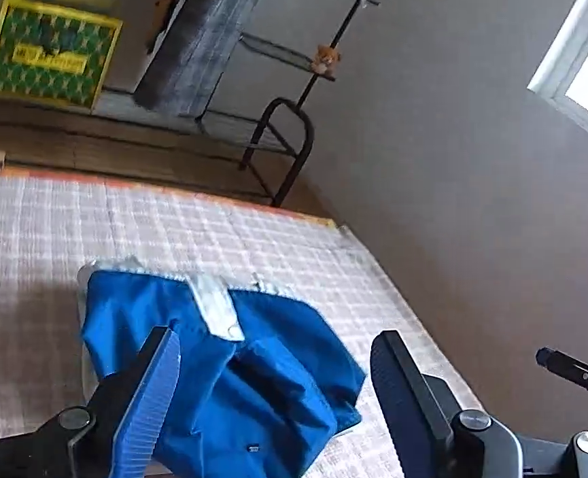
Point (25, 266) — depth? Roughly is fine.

19 inches

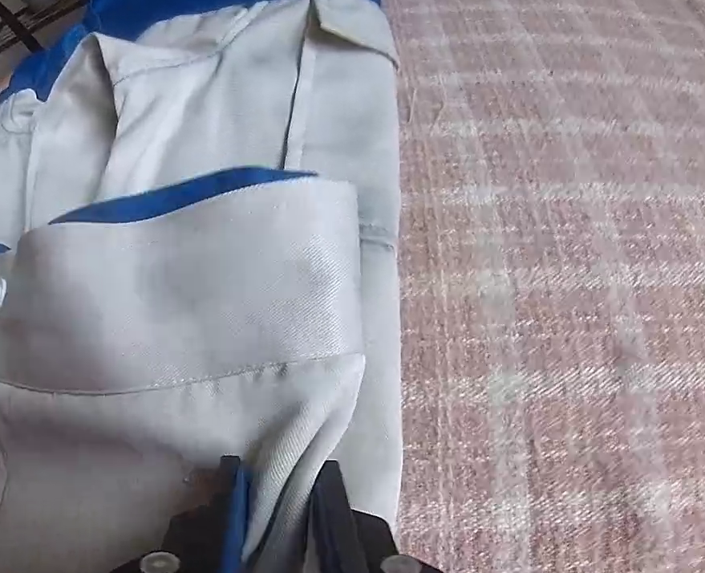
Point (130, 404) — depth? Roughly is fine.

5 inches

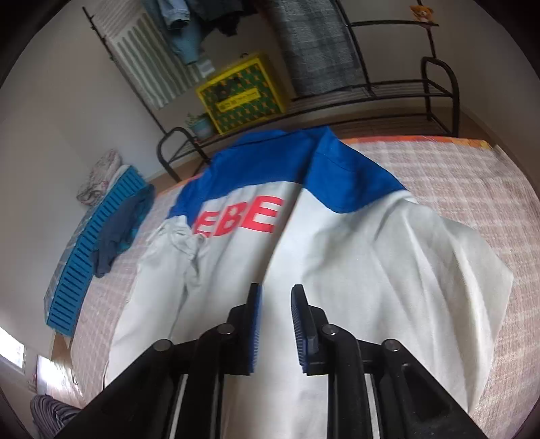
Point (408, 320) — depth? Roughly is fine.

5 inches

